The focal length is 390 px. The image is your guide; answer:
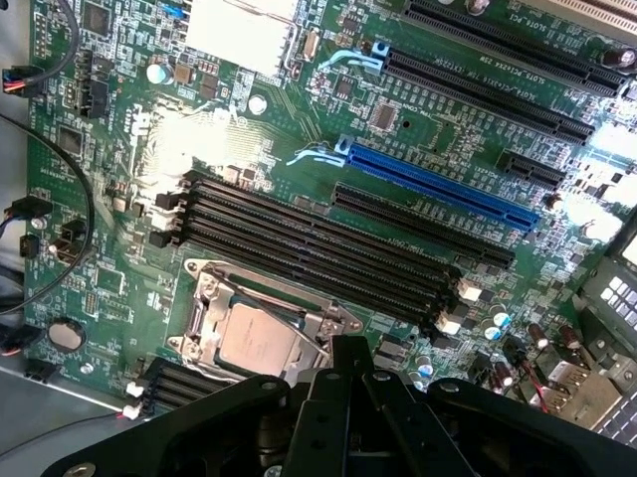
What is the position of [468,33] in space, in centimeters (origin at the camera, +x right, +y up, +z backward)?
(5.7, 8.0, -14.8)

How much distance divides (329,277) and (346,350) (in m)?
0.07

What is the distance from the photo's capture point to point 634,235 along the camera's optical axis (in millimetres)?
177

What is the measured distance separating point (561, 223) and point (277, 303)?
0.478 ft

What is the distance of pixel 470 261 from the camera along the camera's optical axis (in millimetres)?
193

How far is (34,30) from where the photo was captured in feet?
0.58

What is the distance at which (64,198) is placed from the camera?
0.681 ft

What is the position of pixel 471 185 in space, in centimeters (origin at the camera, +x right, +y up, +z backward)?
(7.1, 2.7, -18.0)

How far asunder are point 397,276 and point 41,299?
0.21 meters

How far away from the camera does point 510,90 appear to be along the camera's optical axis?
0.16 meters

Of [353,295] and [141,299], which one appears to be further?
[141,299]

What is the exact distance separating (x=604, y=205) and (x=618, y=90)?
52 mm

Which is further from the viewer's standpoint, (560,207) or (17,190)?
(17,190)

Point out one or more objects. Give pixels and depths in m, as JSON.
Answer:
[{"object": "cpu", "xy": [257, 346], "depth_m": 0.222}, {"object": "motherboard socket", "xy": [204, 299], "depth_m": 0.221}]

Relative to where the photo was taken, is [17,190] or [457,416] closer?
[457,416]

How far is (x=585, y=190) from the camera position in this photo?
0.573 feet

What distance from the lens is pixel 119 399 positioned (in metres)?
0.26

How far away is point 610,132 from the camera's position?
16.5 cm
